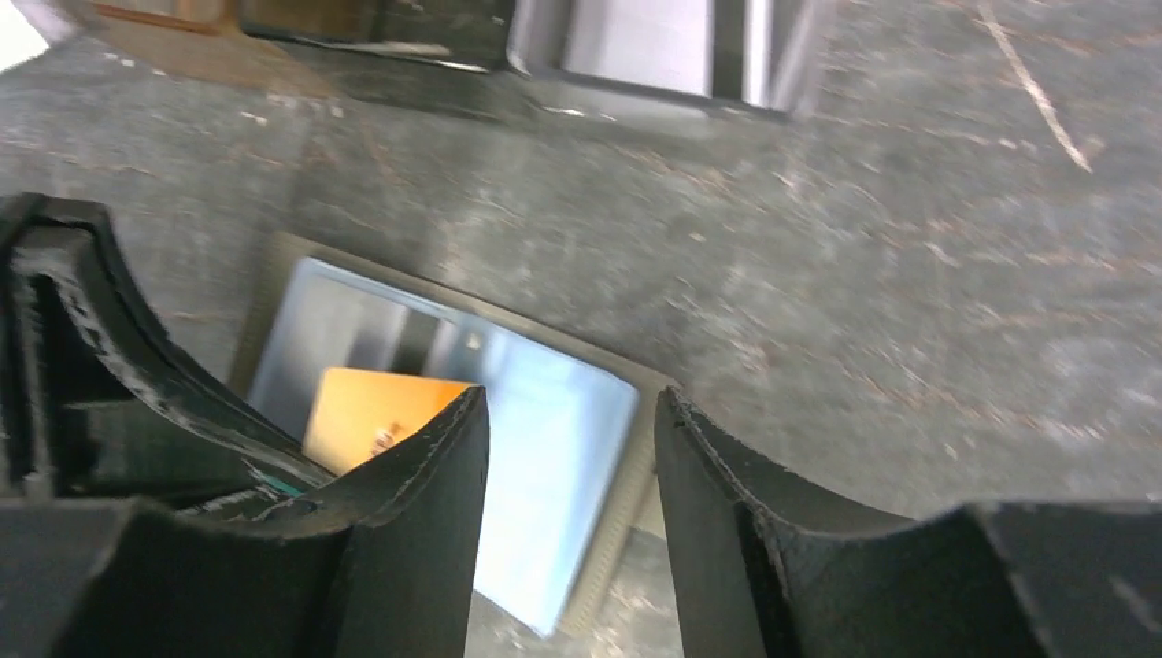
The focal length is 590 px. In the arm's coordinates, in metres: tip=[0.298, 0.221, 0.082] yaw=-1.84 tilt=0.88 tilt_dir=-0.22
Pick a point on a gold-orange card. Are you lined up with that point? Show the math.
Gold-orange card: at (373, 410)
Where the gripper would land if lowered vertically: (584, 375)
Offset right in the image ~ -0.067 m
Offset up in the image ~ -0.009 m
Image right, in the arm's axes = (cos(yaw), sin(yaw)) = (cos(-1.84), sin(-1.84)) = (-0.266, -0.964)
Image up, in the arm's axes = (-sin(yaw), cos(yaw)) = (0.964, -0.266)
Move = offset right * image right + offset up * image up = -0.067 * (-0.266, -0.964) + (-0.009) * (0.964, -0.266) = (0.009, 0.067) m
New position = tip + move = (0.298, 0.221) + (0.009, 0.067) = (0.307, 0.288) m
Length of the move = sqrt(0.009**2 + 0.067**2) = 0.068 m
Lined up (within 0.02 m)? 0.068 >= 0.02, so no
